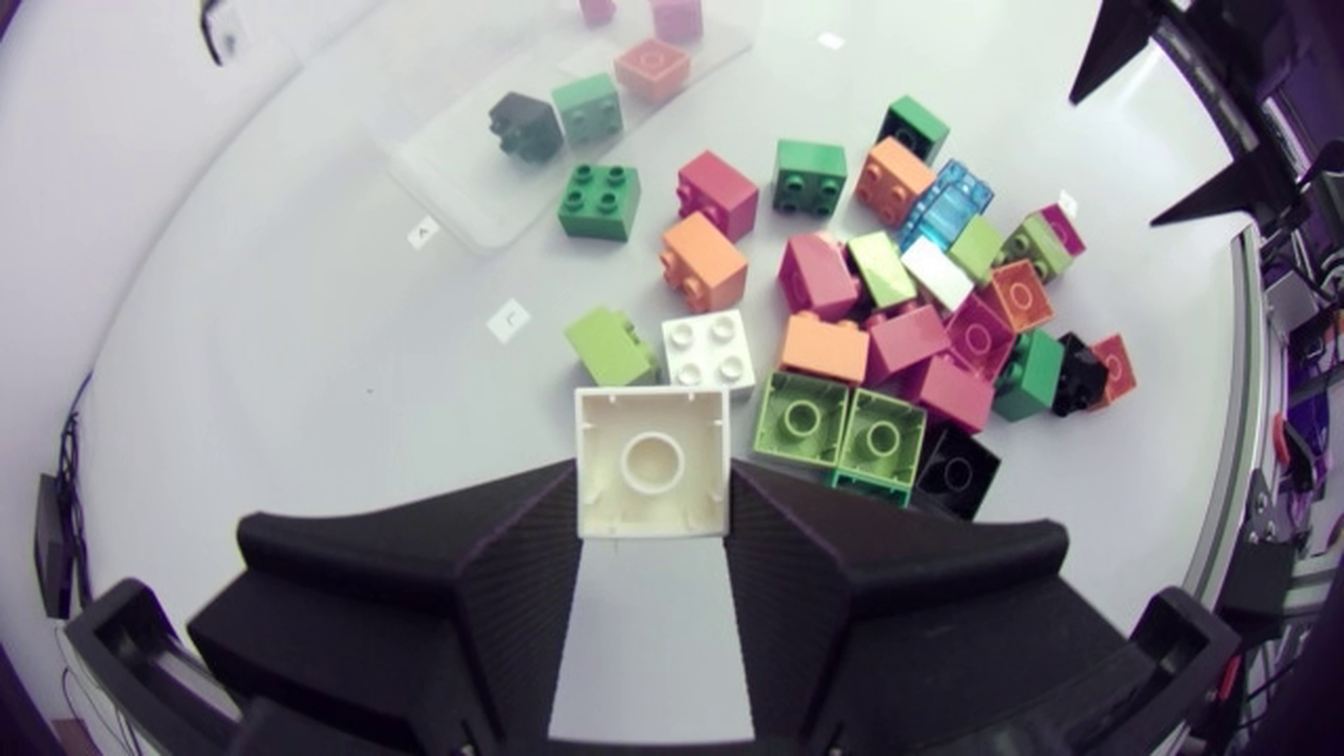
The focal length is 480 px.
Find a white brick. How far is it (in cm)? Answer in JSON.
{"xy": [654, 452], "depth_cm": 10.0}
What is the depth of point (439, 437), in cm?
20.0
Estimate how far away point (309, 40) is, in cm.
17.3
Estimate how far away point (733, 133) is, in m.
0.242
